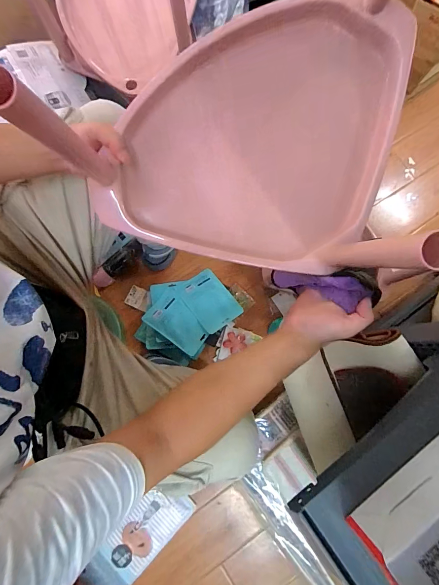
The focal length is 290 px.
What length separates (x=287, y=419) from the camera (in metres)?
0.693

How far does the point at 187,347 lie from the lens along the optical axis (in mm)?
827

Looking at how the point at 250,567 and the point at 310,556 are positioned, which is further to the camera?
the point at 250,567

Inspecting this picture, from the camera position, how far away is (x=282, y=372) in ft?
1.310

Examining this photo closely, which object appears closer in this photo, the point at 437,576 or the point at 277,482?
the point at 437,576

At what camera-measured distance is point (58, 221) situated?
504 mm

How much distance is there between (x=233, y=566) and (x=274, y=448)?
394mm

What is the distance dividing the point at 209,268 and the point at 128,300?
0.875 ft

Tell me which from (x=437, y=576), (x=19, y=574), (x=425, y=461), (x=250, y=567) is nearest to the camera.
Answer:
(x=19, y=574)

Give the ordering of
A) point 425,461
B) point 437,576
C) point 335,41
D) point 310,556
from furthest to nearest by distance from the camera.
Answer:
point 310,556 → point 335,41 → point 425,461 → point 437,576

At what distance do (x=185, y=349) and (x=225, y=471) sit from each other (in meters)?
0.433

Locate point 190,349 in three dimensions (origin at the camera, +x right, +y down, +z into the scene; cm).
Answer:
(-8.1, 16.2, 82.7)

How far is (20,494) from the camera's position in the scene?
9.33 inches

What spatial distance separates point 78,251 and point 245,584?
93.2cm

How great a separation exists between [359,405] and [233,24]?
27.94 inches

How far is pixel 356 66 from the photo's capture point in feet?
1.386

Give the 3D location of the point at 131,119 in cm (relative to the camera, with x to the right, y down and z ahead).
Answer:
(-11.9, -23.5, 39.9)

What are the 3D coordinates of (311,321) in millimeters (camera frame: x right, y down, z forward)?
(131, 41, 415)

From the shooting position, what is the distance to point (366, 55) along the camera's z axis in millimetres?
415

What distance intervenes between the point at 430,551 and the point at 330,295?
28.8 cm

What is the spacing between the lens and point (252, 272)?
92.1cm

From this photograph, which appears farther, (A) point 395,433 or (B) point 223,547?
(B) point 223,547

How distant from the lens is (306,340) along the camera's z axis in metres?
0.407
